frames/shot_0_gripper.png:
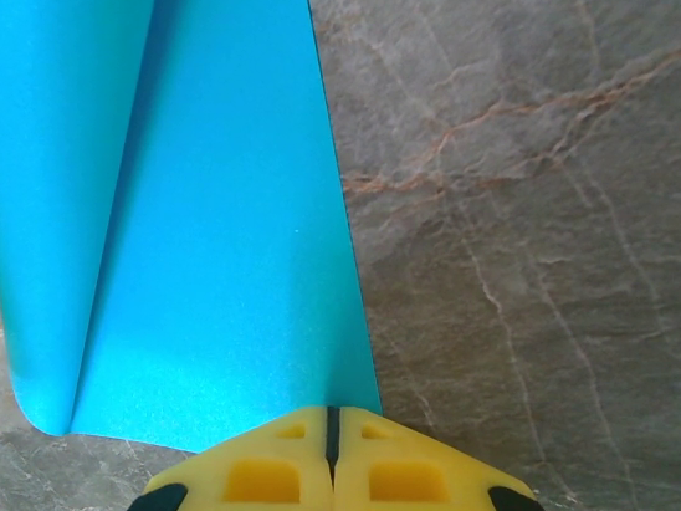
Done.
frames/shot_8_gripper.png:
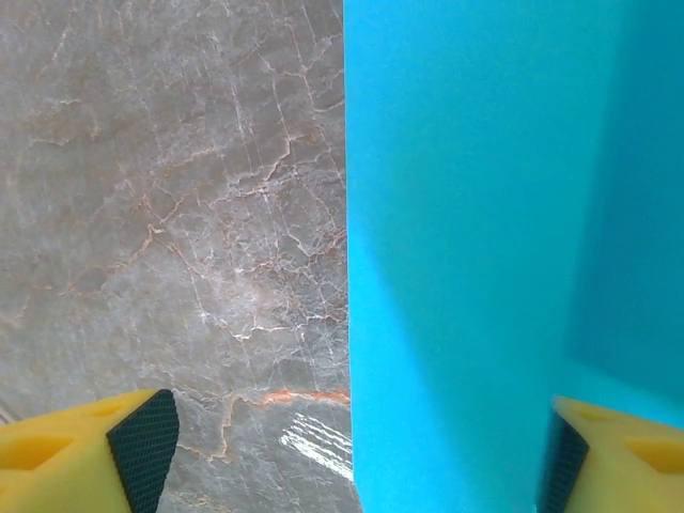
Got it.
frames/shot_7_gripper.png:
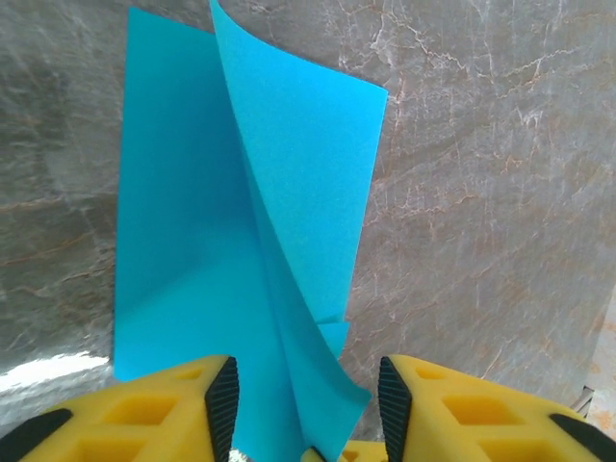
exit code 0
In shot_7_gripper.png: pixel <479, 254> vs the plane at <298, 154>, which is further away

pixel <479, 254>

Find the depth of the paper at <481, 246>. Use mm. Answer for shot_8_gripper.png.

approx. 114 mm

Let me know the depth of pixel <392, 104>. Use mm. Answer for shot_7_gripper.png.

approx. 155 mm

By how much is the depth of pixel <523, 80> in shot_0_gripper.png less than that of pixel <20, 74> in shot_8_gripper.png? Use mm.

205 mm

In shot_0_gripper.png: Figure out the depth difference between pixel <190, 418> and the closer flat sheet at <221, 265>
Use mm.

approx. 22 mm

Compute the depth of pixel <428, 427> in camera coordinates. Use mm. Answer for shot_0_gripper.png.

approx. 85 mm

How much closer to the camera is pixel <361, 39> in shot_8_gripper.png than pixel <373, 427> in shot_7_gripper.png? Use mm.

86 mm

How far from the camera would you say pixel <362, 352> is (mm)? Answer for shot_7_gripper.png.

approx. 184 mm

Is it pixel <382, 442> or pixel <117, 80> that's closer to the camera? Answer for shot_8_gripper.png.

pixel <382, 442>

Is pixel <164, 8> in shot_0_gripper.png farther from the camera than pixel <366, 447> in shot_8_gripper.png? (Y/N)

N

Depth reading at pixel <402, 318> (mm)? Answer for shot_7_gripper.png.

approx. 199 mm

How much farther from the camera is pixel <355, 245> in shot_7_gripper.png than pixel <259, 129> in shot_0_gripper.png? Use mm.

84 mm

